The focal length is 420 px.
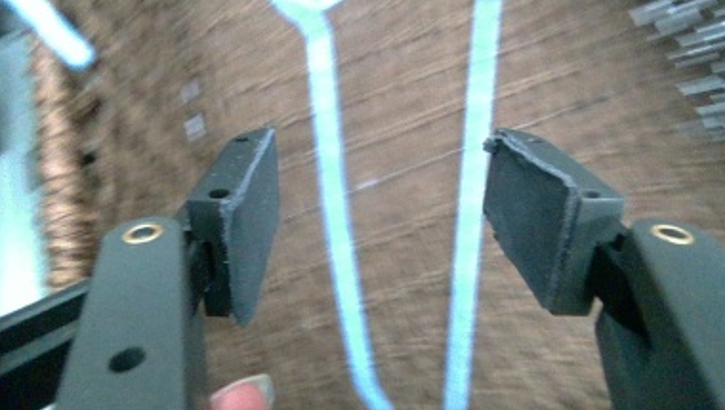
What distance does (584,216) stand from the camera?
0.079 meters

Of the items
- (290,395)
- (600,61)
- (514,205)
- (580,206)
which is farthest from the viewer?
(600,61)

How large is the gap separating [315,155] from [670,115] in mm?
183

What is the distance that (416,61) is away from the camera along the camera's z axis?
0.743 feet

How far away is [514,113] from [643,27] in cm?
8.7

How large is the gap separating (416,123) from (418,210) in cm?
4.7

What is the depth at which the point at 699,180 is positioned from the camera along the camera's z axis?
20.2 cm

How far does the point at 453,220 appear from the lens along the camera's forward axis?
0.200m

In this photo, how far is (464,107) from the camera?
21.8 centimetres

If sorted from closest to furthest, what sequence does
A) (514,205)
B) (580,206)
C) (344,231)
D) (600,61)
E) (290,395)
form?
1. (580,206)
2. (514,205)
3. (290,395)
4. (344,231)
5. (600,61)

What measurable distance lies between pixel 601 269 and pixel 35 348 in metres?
0.100

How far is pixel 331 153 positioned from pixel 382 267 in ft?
0.209

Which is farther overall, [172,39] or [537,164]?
[172,39]

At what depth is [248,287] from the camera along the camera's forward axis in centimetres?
9.1

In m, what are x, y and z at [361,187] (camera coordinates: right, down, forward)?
(-0.001, -0.009, 0.207)

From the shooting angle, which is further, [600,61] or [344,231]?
[600,61]

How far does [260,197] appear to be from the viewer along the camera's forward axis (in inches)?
3.84

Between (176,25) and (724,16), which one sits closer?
(724,16)

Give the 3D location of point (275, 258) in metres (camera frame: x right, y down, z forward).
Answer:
(-0.041, 0.025, 0.197)

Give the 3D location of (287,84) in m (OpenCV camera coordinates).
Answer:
(-0.041, -0.066, 0.225)

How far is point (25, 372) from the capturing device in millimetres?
63

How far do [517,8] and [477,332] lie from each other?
18.0cm

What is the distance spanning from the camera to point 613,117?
0.700 feet
